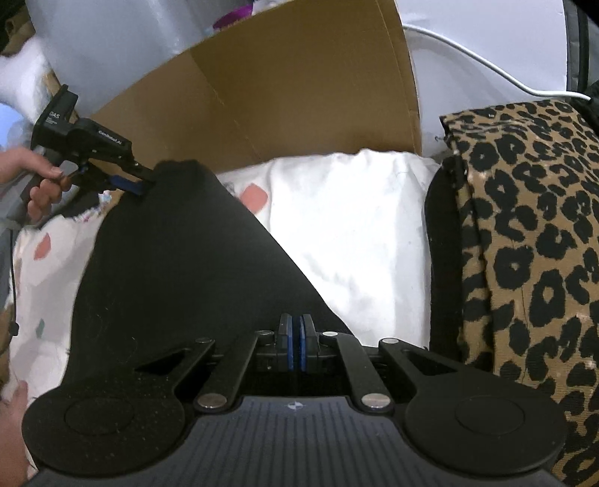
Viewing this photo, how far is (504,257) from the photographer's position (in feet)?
0.365

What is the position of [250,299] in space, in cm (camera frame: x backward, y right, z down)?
(-16.6, -2.8, 2.9)

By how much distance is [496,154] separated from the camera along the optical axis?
0.142 m

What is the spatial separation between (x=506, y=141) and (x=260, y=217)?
9.96 inches

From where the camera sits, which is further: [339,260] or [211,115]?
[211,115]

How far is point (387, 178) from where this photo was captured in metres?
0.263

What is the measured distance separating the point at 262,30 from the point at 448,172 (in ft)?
0.754

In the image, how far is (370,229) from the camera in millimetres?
237

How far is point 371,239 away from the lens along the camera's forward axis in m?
0.231

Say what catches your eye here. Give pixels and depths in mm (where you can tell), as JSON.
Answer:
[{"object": "garment", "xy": [193, 262]}, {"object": "leopard-print cloth", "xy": [524, 242], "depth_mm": 109}, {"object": "white cable", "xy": [487, 63]}]

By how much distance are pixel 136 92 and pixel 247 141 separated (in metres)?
0.253

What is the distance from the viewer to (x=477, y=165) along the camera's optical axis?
14.2cm

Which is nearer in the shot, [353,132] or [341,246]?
[341,246]

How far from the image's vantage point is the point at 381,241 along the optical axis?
8.88 inches

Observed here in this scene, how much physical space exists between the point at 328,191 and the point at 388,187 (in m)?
0.063

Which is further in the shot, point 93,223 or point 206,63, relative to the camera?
point 93,223

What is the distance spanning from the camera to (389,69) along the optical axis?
22.6 cm

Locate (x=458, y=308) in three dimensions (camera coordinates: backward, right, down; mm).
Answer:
(-148, 101, 35)
